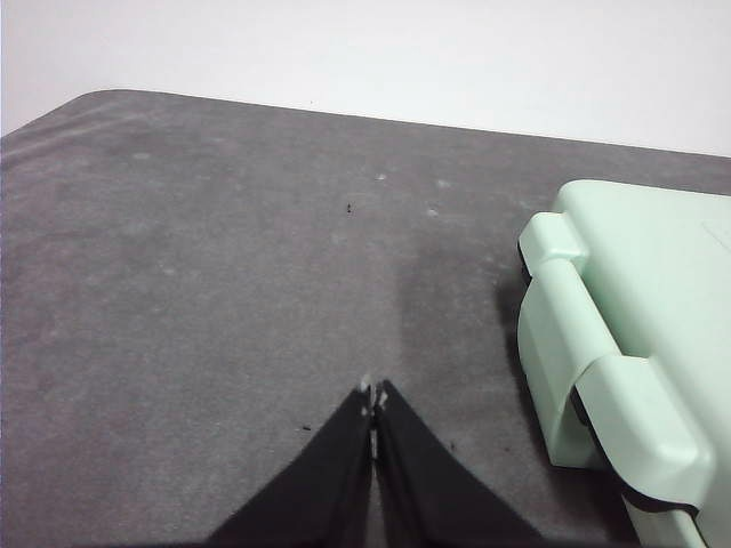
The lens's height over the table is 0.207 m.
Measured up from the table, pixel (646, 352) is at 0.079 m.
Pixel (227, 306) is 0.000 m above the table.
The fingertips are 0.114 m off the table.
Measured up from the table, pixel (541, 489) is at 0.000 m.
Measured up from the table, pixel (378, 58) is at 0.073 m.
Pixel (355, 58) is 0.070 m above the table.
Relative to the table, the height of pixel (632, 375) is 0.079 m.
